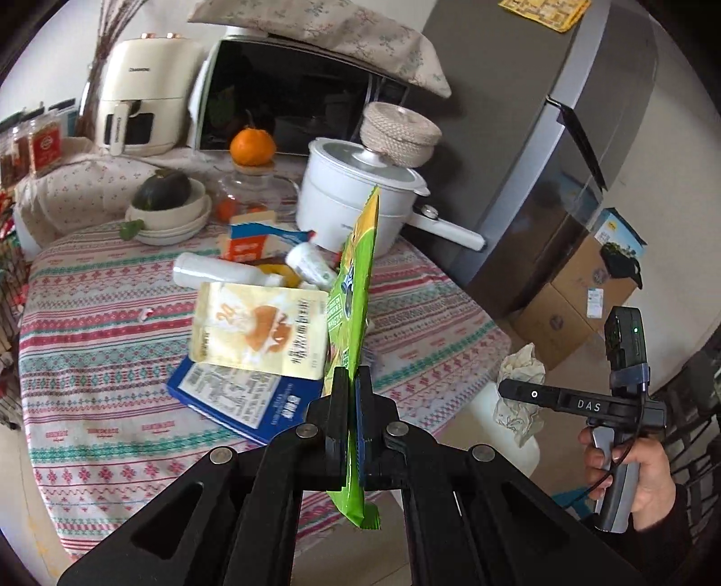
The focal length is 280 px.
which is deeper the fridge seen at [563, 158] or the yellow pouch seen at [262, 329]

fridge

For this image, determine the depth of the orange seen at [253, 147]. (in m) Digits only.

0.382

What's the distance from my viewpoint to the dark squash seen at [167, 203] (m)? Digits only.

0.358

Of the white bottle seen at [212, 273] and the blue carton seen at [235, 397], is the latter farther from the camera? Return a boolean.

false

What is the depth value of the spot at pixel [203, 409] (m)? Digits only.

0.229

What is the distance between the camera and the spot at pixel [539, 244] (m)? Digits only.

0.765

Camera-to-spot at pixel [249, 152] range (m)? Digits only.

0.386

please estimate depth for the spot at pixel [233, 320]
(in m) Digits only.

0.270

